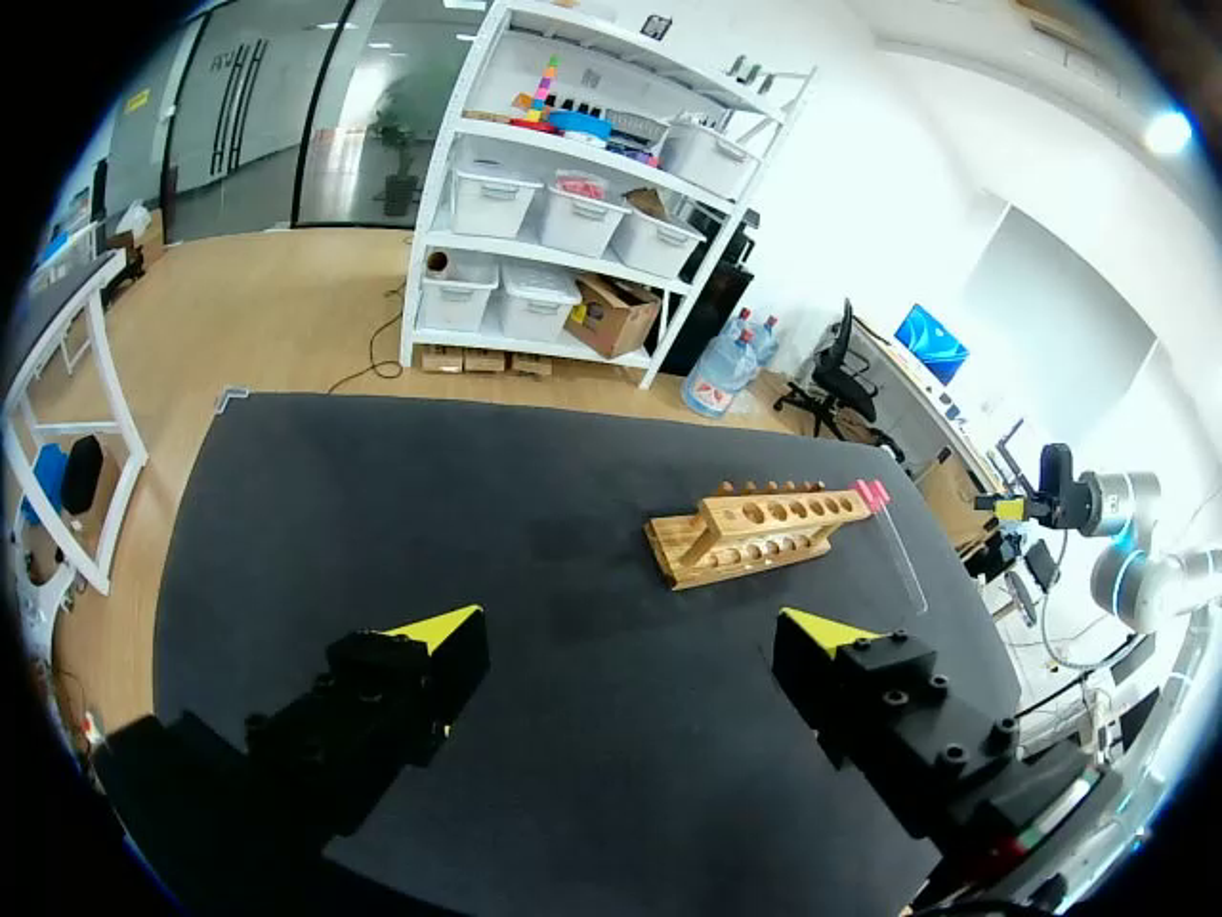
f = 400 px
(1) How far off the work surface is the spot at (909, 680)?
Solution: 22.9 cm.
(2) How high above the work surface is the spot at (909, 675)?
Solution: 23.0 cm.
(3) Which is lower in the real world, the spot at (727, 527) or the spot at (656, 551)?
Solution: The spot at (656, 551).
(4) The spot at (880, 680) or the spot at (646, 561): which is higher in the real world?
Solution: The spot at (880, 680).
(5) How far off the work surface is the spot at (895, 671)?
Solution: 22.9 cm.
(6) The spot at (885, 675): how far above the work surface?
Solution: 22.8 cm.
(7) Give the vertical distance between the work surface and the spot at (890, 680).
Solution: 22.8 cm.
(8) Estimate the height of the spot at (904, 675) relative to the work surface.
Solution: 22.9 cm.
